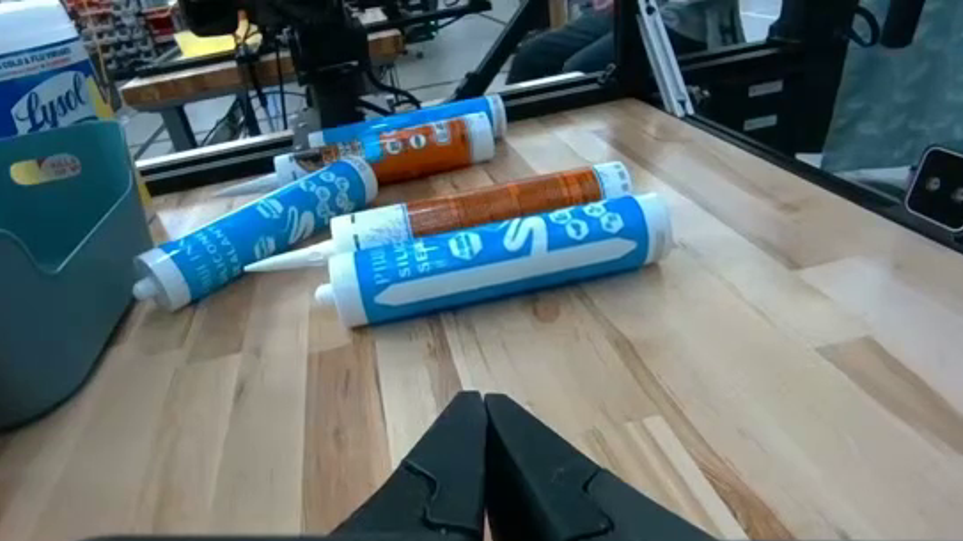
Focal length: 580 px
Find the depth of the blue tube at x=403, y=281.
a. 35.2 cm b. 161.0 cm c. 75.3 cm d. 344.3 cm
a
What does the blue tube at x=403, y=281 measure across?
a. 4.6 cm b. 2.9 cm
a
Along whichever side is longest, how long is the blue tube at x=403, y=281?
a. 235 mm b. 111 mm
a
